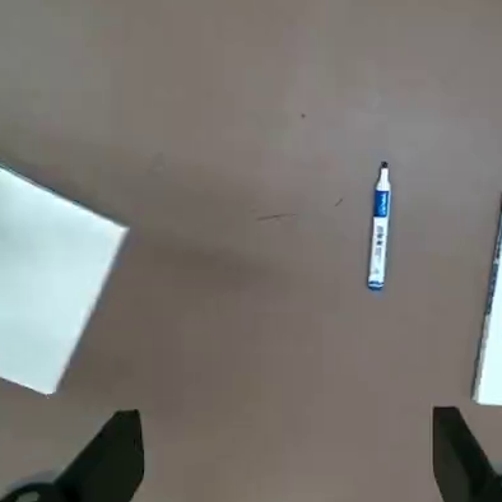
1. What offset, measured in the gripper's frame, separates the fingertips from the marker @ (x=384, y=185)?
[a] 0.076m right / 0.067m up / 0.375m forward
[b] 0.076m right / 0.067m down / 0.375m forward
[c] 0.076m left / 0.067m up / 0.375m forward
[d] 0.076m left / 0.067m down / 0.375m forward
[a] 0.076m right / 0.067m up / 0.375m forward
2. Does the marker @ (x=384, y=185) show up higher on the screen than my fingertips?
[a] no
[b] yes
[b] yes
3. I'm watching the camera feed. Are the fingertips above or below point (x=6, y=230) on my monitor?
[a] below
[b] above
[a] below
